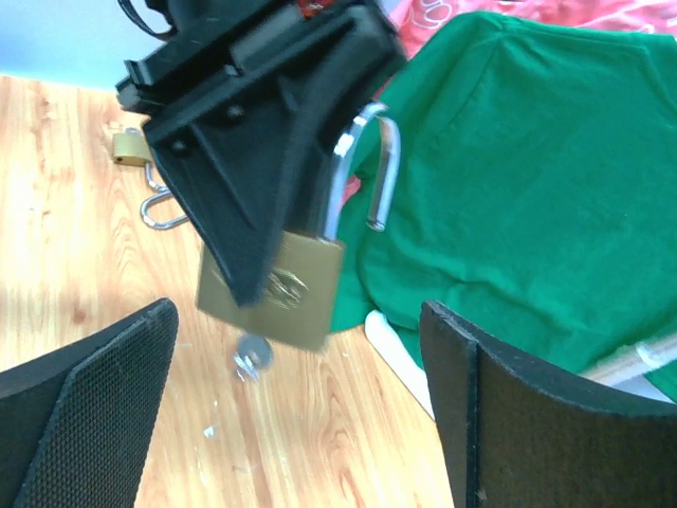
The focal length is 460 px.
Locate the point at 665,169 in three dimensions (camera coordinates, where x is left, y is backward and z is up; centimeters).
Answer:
(-27.9, -39.9, 7.2)

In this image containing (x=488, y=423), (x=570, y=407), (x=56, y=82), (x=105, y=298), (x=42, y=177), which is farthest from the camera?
(x=56, y=82)

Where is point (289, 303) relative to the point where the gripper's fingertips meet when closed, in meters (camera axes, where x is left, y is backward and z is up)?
(0.007, -0.036, -0.001)

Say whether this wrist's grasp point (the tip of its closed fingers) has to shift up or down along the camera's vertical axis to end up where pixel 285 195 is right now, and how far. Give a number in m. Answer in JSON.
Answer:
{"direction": "up", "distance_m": 0.041}

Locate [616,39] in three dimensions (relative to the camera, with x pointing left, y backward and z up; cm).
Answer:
(-20.4, -34.0, 15.7)

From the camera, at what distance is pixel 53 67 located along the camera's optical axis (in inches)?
24.11

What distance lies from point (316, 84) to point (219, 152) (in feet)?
0.148

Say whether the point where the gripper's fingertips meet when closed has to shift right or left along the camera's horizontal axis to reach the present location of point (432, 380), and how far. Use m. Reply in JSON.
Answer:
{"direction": "right", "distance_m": 0.040}

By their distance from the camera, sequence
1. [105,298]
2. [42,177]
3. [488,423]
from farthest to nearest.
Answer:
[42,177] > [105,298] > [488,423]

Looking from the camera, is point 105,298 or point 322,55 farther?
point 105,298

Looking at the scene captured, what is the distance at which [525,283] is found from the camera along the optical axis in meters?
0.513

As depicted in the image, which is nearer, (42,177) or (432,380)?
(432,380)

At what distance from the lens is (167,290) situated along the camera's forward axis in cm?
49.6

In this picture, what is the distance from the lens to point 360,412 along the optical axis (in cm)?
53.3

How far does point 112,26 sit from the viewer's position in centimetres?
59.3

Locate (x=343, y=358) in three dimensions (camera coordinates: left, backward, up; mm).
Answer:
(-5, -562, -128)

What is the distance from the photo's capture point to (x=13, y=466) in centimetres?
6.7

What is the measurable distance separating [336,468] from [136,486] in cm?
40.7

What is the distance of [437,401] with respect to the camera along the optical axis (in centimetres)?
12.9

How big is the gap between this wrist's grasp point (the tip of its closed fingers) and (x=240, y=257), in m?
0.042

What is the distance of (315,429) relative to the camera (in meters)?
0.494

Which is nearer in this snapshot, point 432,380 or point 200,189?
point 432,380

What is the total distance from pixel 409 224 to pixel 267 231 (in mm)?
353

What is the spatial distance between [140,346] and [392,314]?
478 millimetres

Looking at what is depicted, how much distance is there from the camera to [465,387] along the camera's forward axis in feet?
0.342

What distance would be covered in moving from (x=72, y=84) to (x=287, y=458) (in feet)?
1.929

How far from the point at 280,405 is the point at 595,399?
1.487 feet
